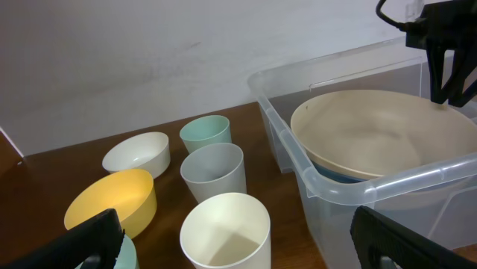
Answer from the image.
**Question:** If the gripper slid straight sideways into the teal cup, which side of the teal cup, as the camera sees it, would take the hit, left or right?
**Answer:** right

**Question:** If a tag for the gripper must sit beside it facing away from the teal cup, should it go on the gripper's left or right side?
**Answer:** right

